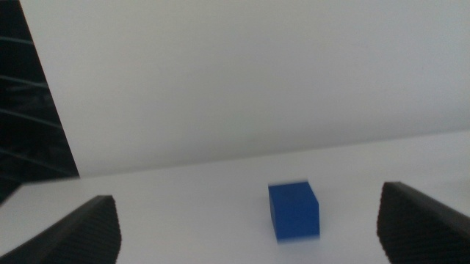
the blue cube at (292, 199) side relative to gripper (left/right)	right
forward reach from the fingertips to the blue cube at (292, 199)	8.8 in
